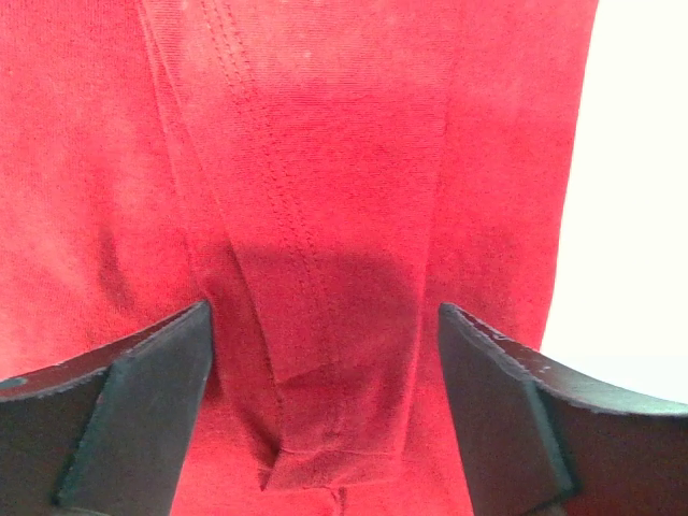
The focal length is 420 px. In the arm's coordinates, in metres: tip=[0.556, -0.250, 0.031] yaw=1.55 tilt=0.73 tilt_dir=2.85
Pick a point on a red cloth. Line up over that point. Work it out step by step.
Red cloth: at (328, 169)
Spot straight below the gripper: (325, 310)
Error right in the image ≈ -0.001 m
Error up in the image ≈ 0.049 m
Image right, in the arm's axes = (cos(yaw), sin(yaw)) = (cos(1.55), sin(1.55)) = (0.021, 1.000)
Image up, in the arm's axes = (-sin(yaw), cos(yaw)) = (-1.000, 0.021)
Move = error right × image right + error up × image up = -0.001 × (0.021, 1.000) + 0.049 × (-1.000, 0.021) = (-0.049, 0.000) m
Goal = tip + move = (0.556, -0.250) + (-0.049, 0.000) = (0.507, -0.250) m
Length of the move = √((-0.049)² + 0.000²) = 0.049 m
Lined up already (within 0.02 m)? 0.049 ≥ 0.02, so no
